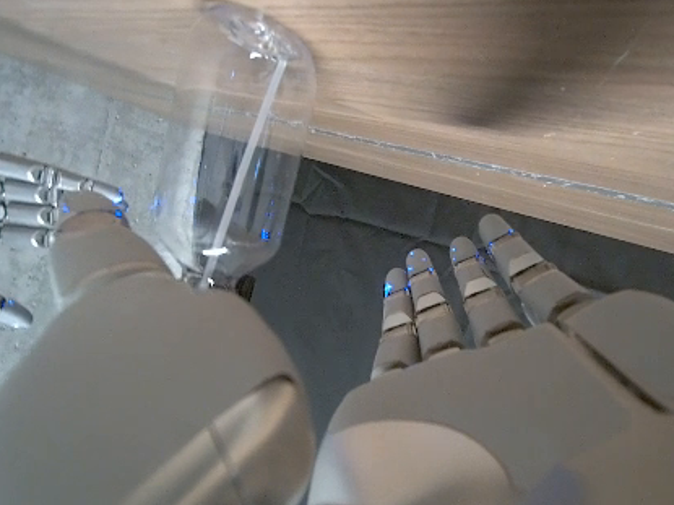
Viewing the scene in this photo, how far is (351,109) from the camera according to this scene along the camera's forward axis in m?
0.280

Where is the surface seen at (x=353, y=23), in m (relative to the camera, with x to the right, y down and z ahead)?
(0.008, -0.087, 0.153)

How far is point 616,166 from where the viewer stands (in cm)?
19.7

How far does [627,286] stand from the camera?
1.411ft

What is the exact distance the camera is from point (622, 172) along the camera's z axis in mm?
204

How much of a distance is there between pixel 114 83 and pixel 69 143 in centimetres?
30.2

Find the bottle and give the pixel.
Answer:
(244,145)

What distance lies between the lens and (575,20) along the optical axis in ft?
0.331

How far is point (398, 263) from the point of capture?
64.4cm

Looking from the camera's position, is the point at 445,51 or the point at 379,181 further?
the point at 379,181

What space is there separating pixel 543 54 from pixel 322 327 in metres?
0.667

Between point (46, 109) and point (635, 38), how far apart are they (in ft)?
3.235

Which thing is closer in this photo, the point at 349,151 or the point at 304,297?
the point at 349,151

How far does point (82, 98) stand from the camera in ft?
2.793

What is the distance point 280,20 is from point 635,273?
19.87 inches

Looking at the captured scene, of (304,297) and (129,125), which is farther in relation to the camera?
(129,125)

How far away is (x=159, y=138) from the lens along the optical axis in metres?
0.986

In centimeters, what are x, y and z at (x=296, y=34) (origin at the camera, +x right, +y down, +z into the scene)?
(-1.8, -9.6, 18.4)
